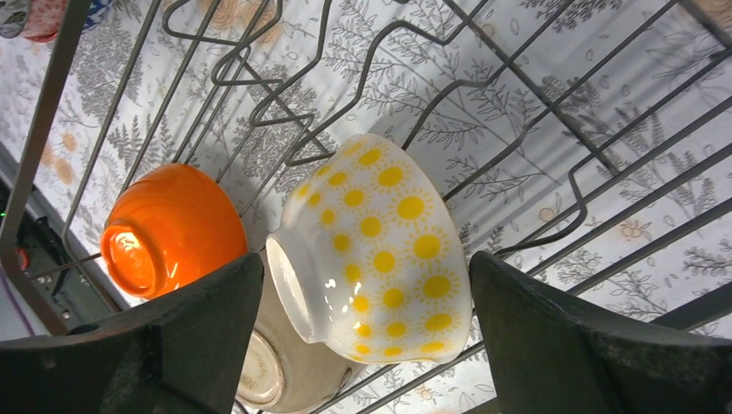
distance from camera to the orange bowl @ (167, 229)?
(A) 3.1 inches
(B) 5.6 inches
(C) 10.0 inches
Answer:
C
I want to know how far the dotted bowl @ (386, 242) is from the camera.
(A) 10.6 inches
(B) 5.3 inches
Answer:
B
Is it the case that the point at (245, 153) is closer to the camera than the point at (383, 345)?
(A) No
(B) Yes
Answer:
A
